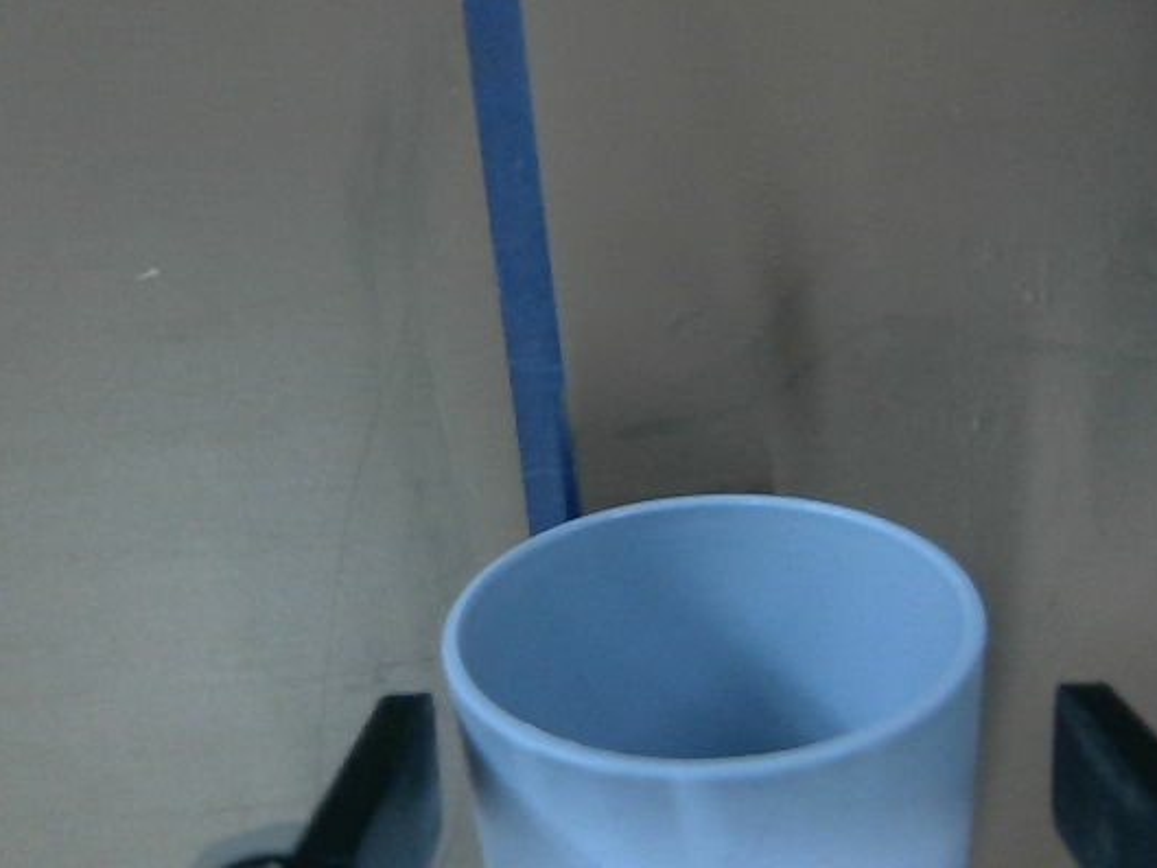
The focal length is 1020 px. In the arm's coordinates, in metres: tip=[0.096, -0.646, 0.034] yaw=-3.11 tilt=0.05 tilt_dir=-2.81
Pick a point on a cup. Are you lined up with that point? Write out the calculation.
Cup: at (694, 654)
Where the gripper would land: (738, 712)
Error right in the picture ≈ -0.006 m
Error up in the picture ≈ 0.002 m
Picture right, in the arm's axes = (cos(yaw), sin(yaw)) = (cos(-3.11), sin(-3.11)) = (-1.000, -0.032)
Picture up, in the arm's axes = (-sin(yaw), cos(yaw)) = (0.032, -1.000)
Move = error right × picture right + error up × picture up = -0.006 × (-1.000, -0.032) + 0.002 × (0.032, -1.000) = (0.006, -0.002) m
Target = tip + move = (0.096, -0.646) + (0.006, -0.002) = (0.102, -0.648) m
Length of the move = √(0.006² + (-0.002)²) = 0.006 m
Lined up (within 0.02 m)? 0.006 < 0.02, so yes
